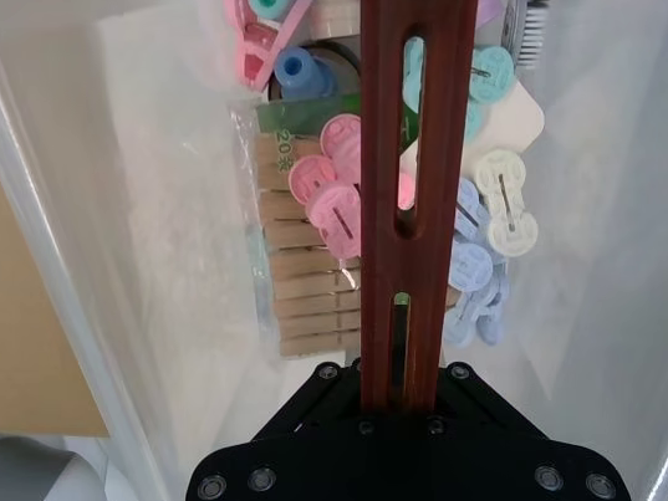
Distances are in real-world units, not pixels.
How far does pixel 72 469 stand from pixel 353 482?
0.522 metres

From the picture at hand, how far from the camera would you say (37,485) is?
48.5 cm

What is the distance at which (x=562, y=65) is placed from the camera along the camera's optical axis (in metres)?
0.257

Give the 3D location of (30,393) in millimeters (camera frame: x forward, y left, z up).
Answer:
(439, 270, -127)

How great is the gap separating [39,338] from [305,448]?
14.90 inches

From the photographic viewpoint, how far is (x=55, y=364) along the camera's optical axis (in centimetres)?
42.3

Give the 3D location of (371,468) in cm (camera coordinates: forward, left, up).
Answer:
(11.0, -0.9, -5.0)

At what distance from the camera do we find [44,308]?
39.6 cm

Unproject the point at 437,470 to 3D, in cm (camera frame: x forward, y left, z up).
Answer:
(10.9, -2.3, -5.0)

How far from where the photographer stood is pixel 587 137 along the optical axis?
0.275 metres

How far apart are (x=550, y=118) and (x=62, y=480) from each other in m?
0.550

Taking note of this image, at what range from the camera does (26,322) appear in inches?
15.86

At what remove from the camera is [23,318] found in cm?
40.2

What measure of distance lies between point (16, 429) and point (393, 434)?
1.568 feet

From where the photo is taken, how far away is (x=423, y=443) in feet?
0.379

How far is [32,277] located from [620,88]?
0.423 m

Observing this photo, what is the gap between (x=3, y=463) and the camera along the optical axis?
0.499 metres

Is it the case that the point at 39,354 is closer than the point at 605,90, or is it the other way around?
the point at 605,90

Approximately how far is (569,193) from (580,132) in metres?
0.037
